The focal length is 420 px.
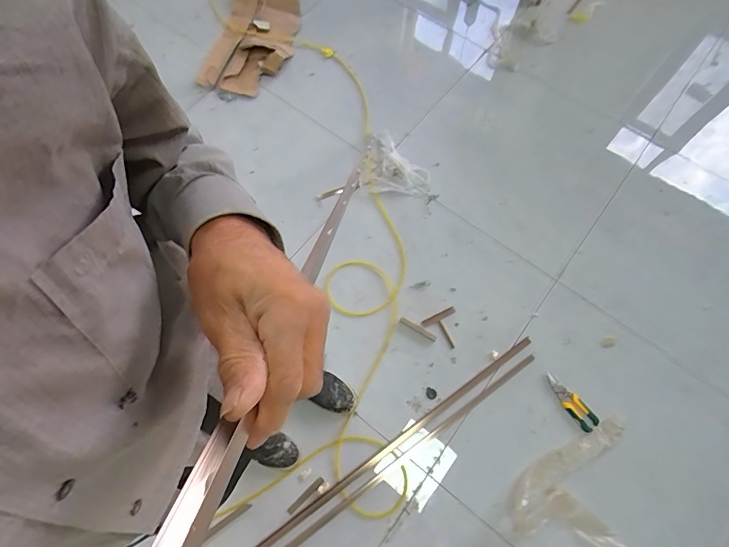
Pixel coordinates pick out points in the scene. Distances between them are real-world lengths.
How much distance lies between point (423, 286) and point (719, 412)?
0.974 meters

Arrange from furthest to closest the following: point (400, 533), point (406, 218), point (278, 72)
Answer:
point (278, 72) > point (406, 218) > point (400, 533)

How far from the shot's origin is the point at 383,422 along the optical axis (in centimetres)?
129.9

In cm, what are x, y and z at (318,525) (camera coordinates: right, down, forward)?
(-13.1, 71.6, 118.9)

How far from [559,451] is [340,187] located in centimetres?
111.7

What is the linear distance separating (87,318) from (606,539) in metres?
1.446

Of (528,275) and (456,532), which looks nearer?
(456,532)

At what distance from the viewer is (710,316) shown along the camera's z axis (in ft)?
4.713

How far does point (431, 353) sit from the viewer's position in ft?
4.484

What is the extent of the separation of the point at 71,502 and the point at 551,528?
130.6 centimetres

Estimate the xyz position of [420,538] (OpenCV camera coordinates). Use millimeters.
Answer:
(159, 749, 1181)

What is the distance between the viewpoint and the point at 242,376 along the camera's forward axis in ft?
0.716

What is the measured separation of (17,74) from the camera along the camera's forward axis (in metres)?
0.166

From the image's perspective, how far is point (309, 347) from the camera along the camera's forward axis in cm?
25.5

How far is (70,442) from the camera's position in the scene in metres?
0.211

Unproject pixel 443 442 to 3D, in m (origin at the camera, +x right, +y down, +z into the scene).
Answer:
(0.242, 0.520, 1.282)

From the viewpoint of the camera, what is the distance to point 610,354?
1.347 metres

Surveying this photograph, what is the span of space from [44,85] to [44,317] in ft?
0.330

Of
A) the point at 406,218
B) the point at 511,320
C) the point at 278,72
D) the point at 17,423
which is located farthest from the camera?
the point at 278,72

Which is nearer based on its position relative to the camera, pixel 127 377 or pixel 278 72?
pixel 127 377

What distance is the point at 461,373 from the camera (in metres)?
1.346

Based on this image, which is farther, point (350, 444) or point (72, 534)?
point (350, 444)

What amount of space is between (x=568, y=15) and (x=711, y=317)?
140.8 centimetres
